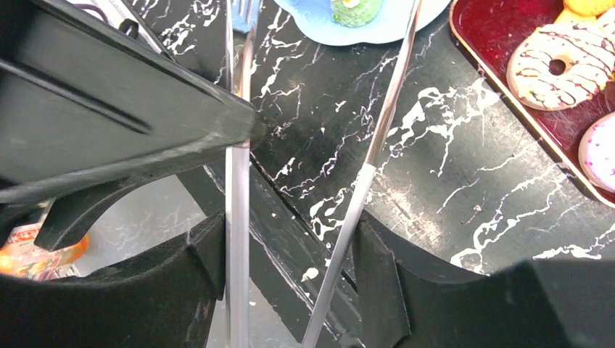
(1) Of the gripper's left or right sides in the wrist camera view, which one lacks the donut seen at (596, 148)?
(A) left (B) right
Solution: (A)
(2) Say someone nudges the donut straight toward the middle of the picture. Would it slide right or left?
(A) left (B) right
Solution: (A)
